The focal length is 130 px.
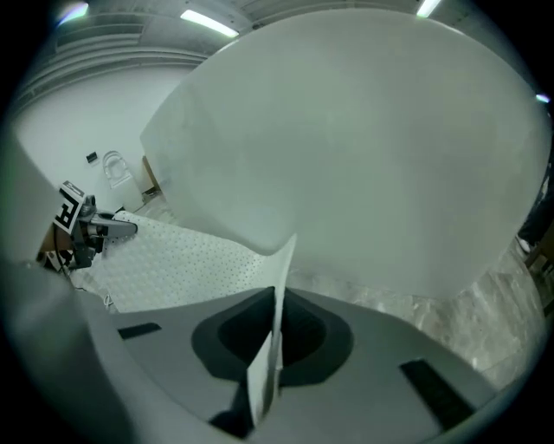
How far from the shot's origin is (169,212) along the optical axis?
1.022 m
